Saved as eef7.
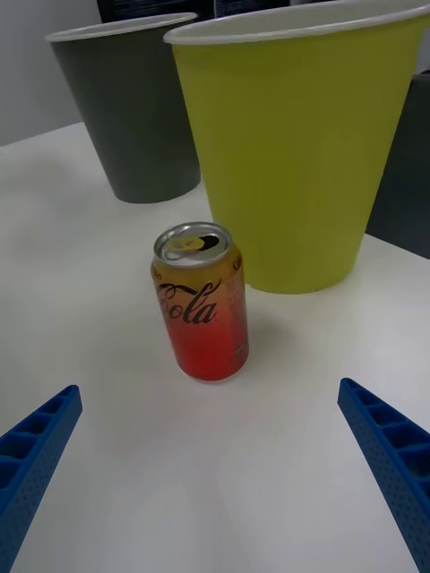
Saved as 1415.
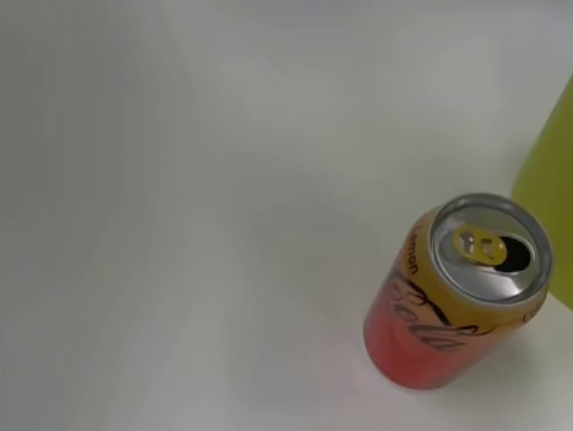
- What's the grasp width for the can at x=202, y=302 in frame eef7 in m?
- Approximately 0.065m.
